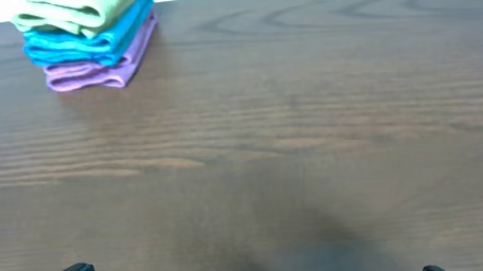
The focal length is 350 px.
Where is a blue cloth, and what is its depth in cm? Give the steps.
Position in the image: (54, 48)
Opposite edges: (32, 60), (139, 25)
Size in the image = sqrt((139 - 32)^2 + (60 - 25)^2) = 113 px
Actual size: about 13.0 cm
Depth = focal length * actual size / size in the image = 350 * 13.0 / 113 = 40.3 cm
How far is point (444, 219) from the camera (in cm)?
27.4
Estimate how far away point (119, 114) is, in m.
0.38
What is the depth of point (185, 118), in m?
0.37
